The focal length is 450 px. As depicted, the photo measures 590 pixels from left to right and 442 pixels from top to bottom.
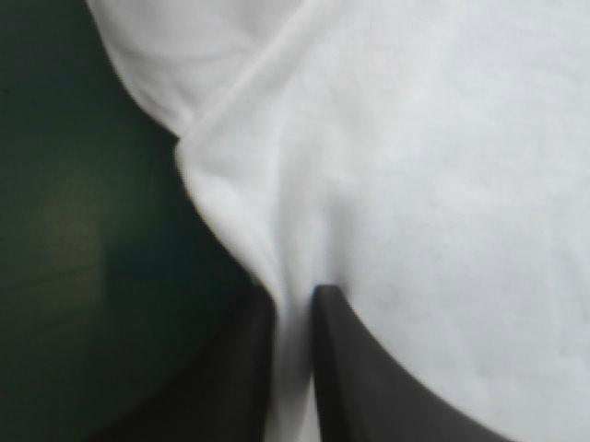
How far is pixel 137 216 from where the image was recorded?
108 mm

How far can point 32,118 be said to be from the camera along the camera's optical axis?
0.103 meters

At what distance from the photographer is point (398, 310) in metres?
0.123

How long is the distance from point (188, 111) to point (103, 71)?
0.020m

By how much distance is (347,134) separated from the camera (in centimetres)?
12.0

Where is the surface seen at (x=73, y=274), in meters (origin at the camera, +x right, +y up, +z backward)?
(-0.052, -0.018, -0.110)

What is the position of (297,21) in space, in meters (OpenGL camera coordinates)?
(0.001, 0.044, -0.114)

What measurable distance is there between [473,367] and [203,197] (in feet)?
0.286

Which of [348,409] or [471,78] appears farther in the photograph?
[471,78]

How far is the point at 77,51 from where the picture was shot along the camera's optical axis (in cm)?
10.2

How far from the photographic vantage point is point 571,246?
12.8cm

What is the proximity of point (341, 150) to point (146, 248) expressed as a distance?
5.5cm

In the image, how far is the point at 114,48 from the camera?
0.346 ft

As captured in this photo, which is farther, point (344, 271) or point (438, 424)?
point (344, 271)

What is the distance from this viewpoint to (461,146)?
0.126m

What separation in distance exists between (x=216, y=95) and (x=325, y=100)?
29mm

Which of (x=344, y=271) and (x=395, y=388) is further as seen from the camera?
(x=344, y=271)

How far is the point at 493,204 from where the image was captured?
0.126 metres

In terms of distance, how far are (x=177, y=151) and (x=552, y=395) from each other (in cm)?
12.3

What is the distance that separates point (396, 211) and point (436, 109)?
1.18 inches

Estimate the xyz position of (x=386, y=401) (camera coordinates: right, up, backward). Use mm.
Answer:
(14, -30, -69)
